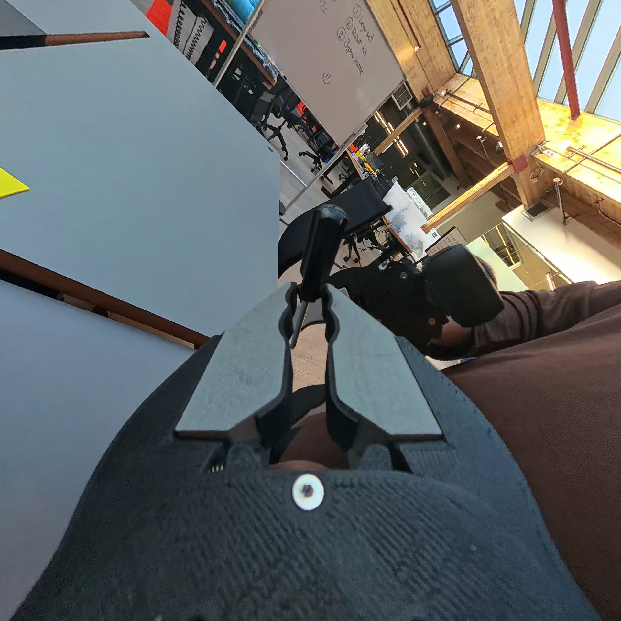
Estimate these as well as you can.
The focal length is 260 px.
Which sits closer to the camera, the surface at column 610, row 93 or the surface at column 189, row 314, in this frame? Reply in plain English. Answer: That's the surface at column 189, row 314.
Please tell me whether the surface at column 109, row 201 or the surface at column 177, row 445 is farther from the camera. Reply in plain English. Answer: I think the surface at column 109, row 201.
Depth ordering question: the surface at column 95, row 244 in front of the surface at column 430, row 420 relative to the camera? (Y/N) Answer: N.
